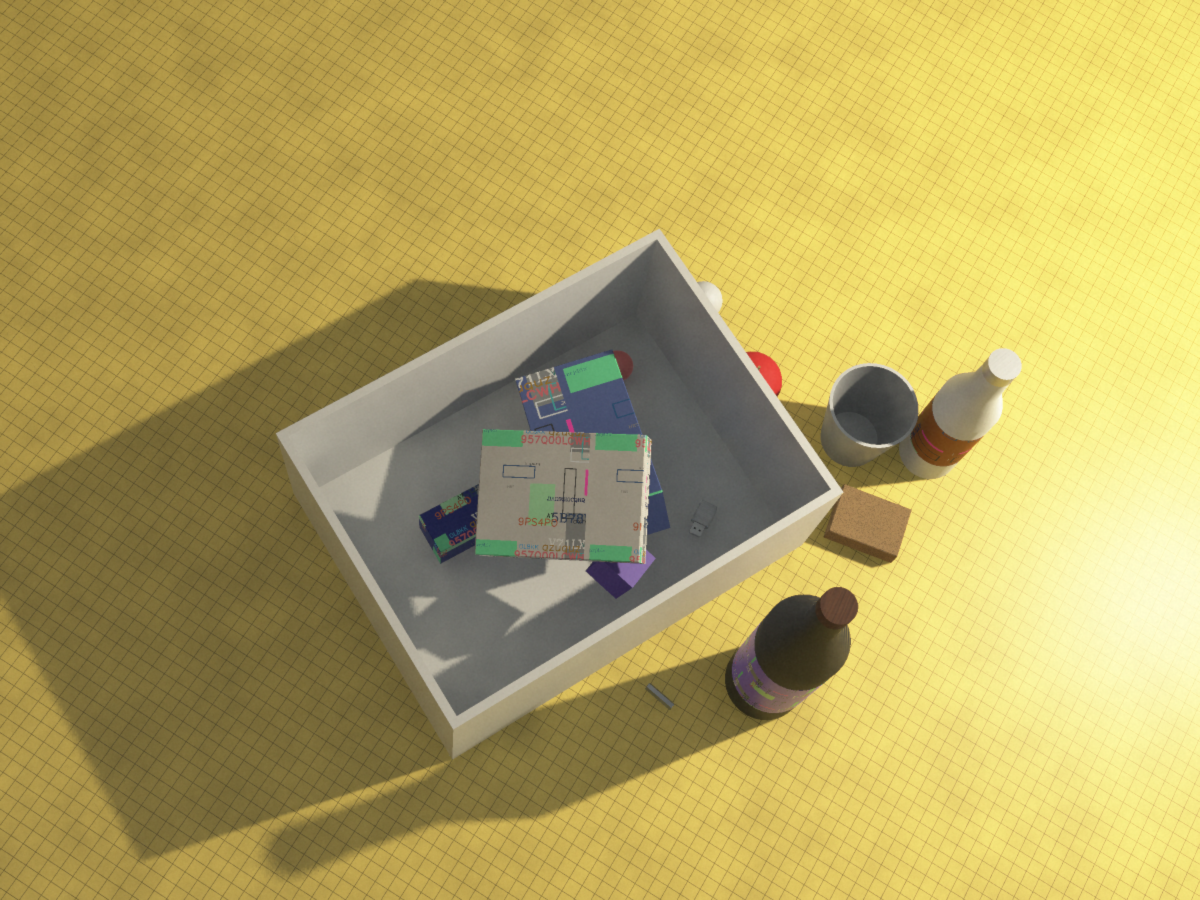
How far is the cup located at (867, 414) from where the picture was taken? Answer: Somewhere near 1.57m.
Need depth of the surface at (935, 297) from the camera. Answer: Somewhere near 1.63m.
Roughly how far is the bottle located at (959, 416) from the cup located at (867, 414) in the actual scene? Answer: It's about 0.16m.
How far away from the viewer does the bottle located at (959, 416) sit? Answer: That's 1.43m.
How far from the camera would you say the surface at (330, 319) is? Answer: Estimated at 1.56m.
Give me the range from the camera to the surface at (412, 401). Answer: Somewhere near 1.44m.
